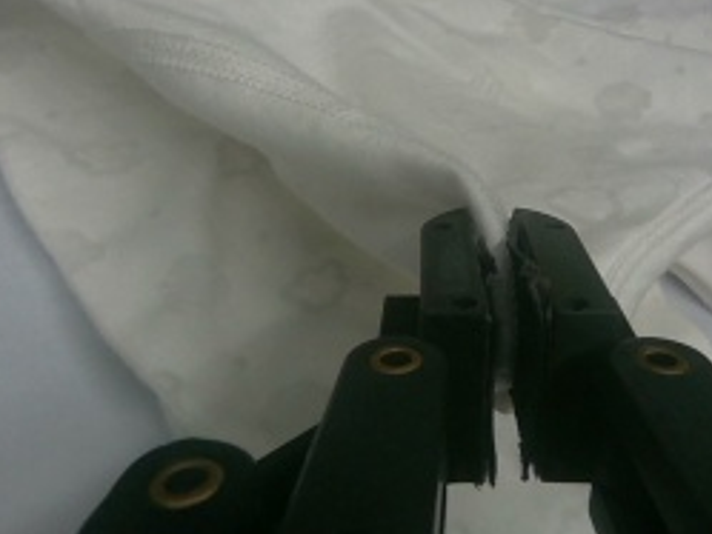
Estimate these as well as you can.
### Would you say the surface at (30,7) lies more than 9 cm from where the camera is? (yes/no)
yes

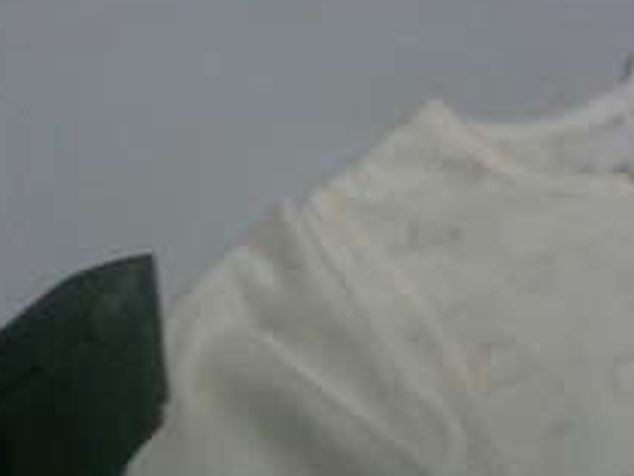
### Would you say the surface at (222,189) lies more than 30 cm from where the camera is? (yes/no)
no

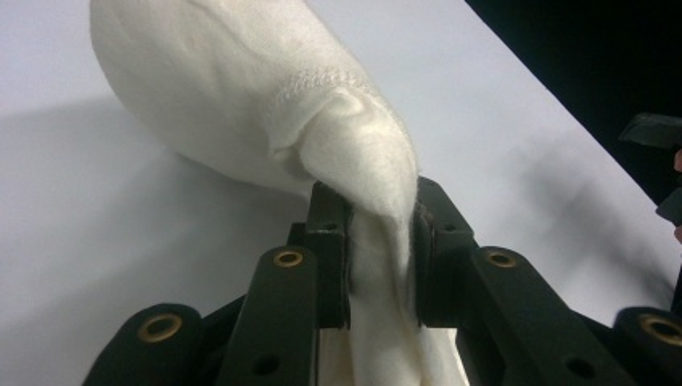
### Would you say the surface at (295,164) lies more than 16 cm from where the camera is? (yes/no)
no

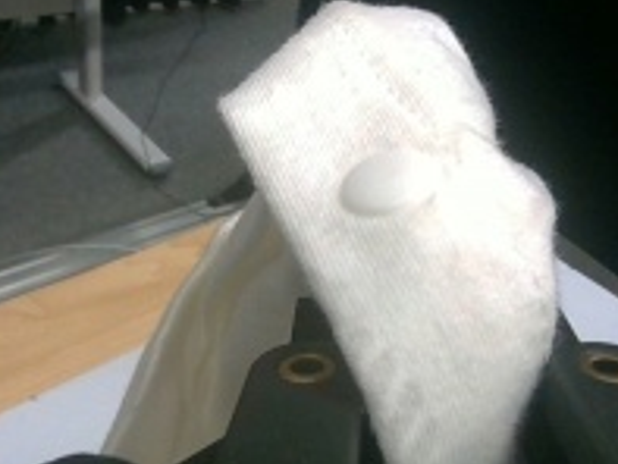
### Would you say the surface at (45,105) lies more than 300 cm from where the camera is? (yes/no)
no

